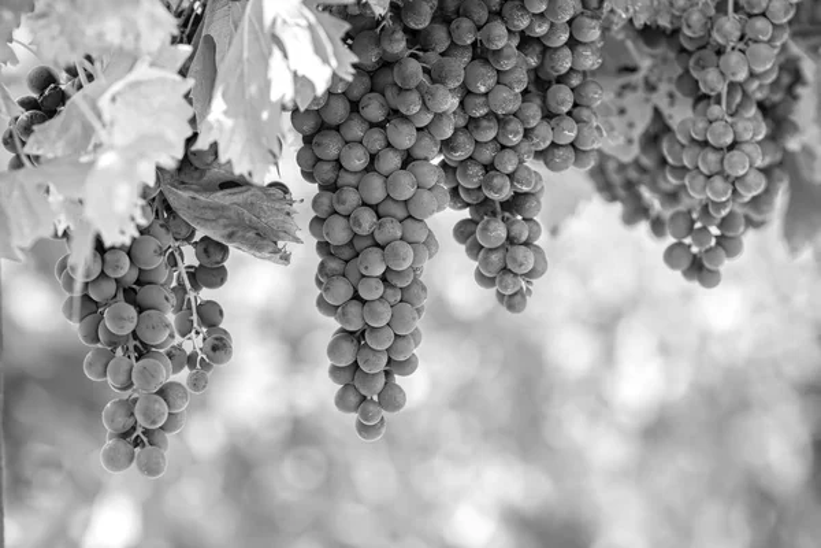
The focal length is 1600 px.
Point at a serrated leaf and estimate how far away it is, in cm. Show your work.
Pixel: (134, 145)
Endpoints: (101, 237), (163, 70)
Size in the image = sqrt((163 - 101)**2 + (237 - 70)**2) = 178 px
Physical size ~ 8.0 cm
Depth = focal length * physical size / size in the image = 1600 * 8.0 / 178 = 71.9 cm
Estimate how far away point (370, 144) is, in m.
0.84
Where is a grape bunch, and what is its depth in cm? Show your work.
Pixel: (148, 332)
Endpoints: (142, 474), (156, 195)
Size in the image = sqrt((156 - 142)**2 + (474 - 195)**2) = 279 px
Physical size ~ 14.4 cm
Depth = focal length * physical size / size in the image = 1600 * 14.4 / 279 = 82.6 cm
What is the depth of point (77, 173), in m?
0.74
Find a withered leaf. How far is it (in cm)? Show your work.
Pixel: (238, 217)
Endpoints: (163, 192), (301, 241)
Size in the image = sqrt((301 - 163)**2 + (241 - 192)**2) = 146 px
Physical size ~ 7.8 cm
Depth = focal length * physical size / size in the image = 1600 * 7.8 / 146 = 85.5 cm
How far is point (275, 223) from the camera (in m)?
0.85
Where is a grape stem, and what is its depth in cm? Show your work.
Pixel: (188, 296)
Endpoints: (175, 243), (200, 355)
Size in the image = sqrt((200 - 175)**2 + (355 - 243)**2) = 115 px
Physical size ~ 6.2 cm
Depth = focal length * physical size / size in the image = 1600 * 6.2 / 115 = 86.3 cm
